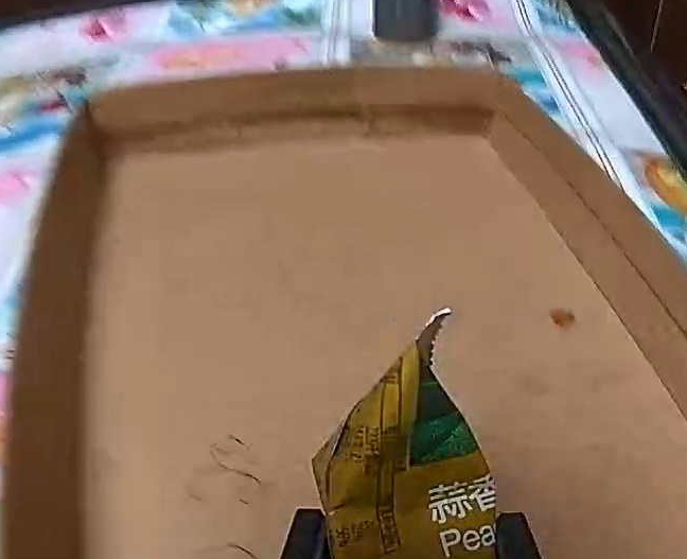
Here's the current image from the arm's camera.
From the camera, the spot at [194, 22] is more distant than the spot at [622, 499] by 31.1 centimetres.
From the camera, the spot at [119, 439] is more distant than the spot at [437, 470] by 7.6 centimetres.
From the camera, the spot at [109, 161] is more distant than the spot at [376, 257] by 3.7 centimetres.
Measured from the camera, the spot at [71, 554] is 14.7 centimetres away.
